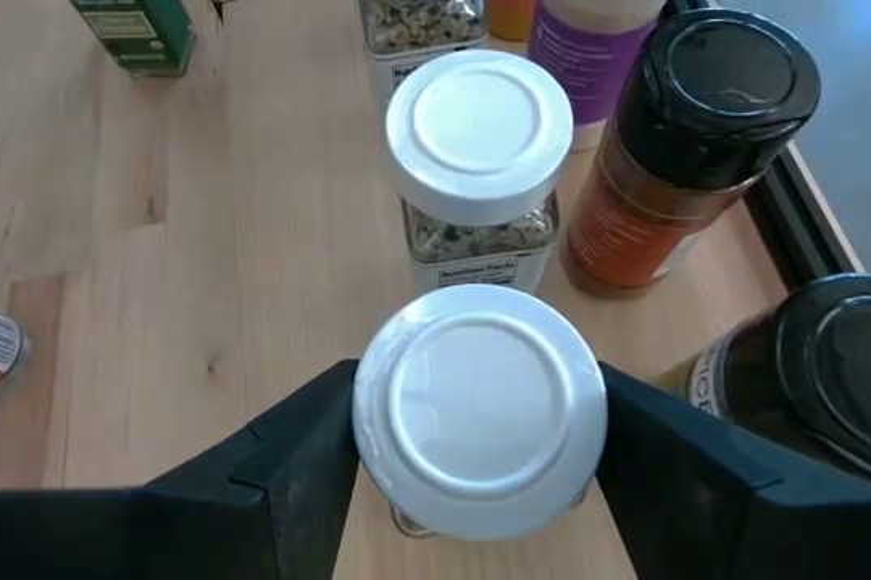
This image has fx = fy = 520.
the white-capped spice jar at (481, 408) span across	4.3 cm
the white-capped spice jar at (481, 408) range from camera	8.9 cm
